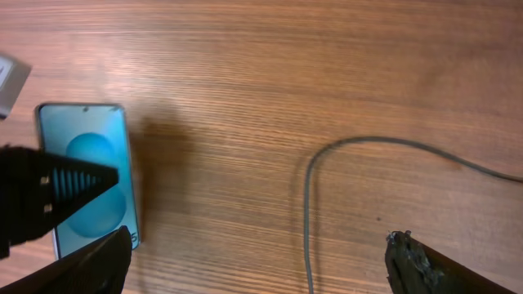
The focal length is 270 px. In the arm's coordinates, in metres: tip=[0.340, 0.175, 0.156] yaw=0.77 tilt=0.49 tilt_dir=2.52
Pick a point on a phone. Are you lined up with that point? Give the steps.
Phone: pixel (82, 130)
Where the gripper would land: (275, 191)
Error right in the image ≈ -0.170 m
Error up in the image ≈ 0.055 m
Image right, in the arm's axes = (cos(yaw), sin(yaw)) = (cos(0.77), sin(0.77)) = (0.718, 0.696)
Image up, in the arm's axes = (-sin(yaw), cos(yaw)) = (-0.696, 0.718)
Move = error right × image right + error up × image up = -0.170 × (0.718, 0.696) + 0.055 × (-0.696, 0.718) = (-0.160, -0.079) m
Target = tip + move = (0.340, 0.175) + (-0.160, -0.079) = (0.180, 0.096) m
Distance to move = √((-0.160)² + (-0.079)²) = 0.178 m
Lined up (within 0.02 m)? 0.178 ≥ 0.02, so no
